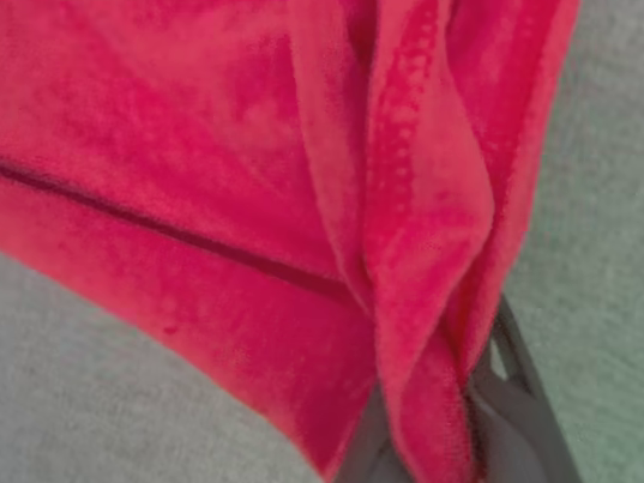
[INFO] direct distance the spot at pixel (x=608, y=423)–the spot at pixel (x=185, y=11) (inches): 4.7
[INFO] the spot at pixel (x=80, y=278) range from camera (inches): 5.5
[INFO] depth at the spot at pixel (x=78, y=70) (inches): 5.3
[INFO] distance between the spot at pixel (x=140, y=227) and the spot at pixel (x=599, y=324) (inches): 3.9
